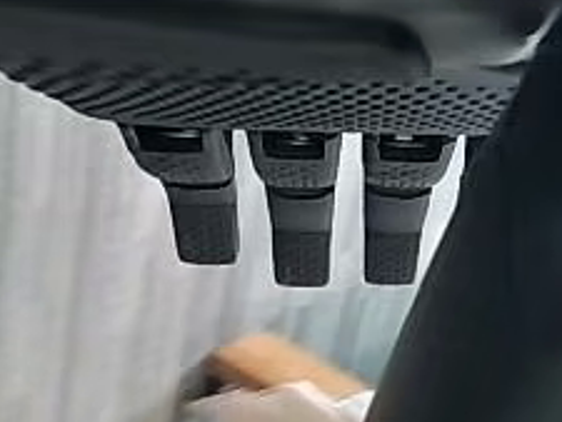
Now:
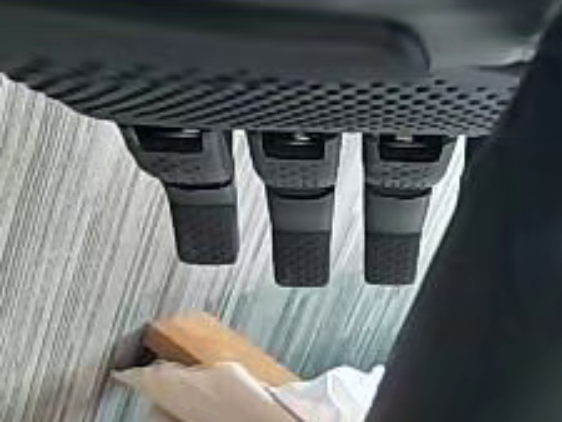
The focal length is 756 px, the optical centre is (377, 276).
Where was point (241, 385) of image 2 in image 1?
[308, 403]
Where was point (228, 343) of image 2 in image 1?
[292, 361]
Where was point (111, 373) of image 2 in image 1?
[182, 405]
